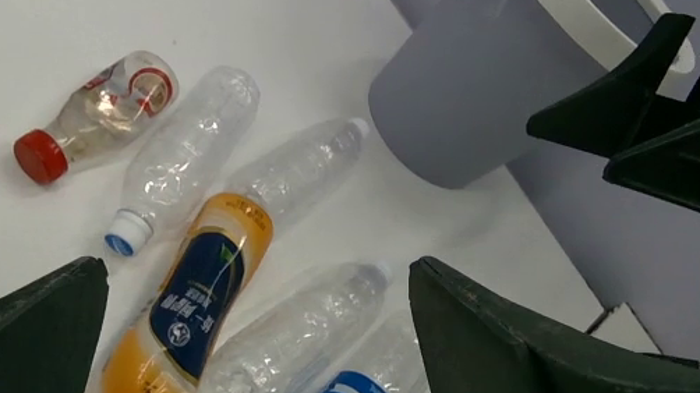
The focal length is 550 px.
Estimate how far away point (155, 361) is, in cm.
34.1
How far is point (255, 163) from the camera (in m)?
0.536
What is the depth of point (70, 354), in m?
0.121
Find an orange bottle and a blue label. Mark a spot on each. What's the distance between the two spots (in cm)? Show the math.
Orange bottle: at (152, 372), depth ≈ 33.8 cm
Blue label: at (188, 310), depth ≈ 37.0 cm
Offset in the image plane ≈ 3.7 cm
Depth offset = 37.0 − 33.8 = 3.2 cm
Distance = √(offset in the image plane² + depth offset²) = √(3.7² + 3.2²) = 4.9 cm
